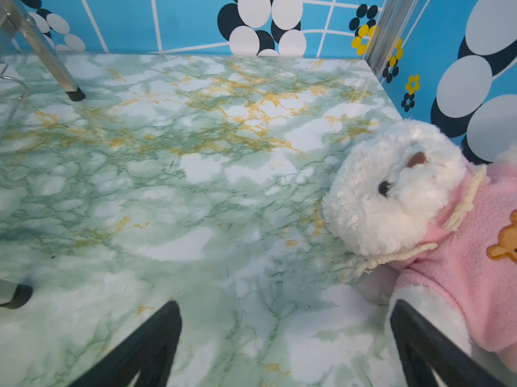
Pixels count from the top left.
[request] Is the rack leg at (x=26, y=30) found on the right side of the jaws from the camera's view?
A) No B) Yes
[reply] A
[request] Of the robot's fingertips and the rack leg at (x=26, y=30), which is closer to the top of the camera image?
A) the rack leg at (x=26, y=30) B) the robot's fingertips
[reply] A
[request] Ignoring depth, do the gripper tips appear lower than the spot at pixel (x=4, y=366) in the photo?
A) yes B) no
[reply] B
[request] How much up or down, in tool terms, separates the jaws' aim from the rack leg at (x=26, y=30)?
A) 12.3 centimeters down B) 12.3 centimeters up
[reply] B
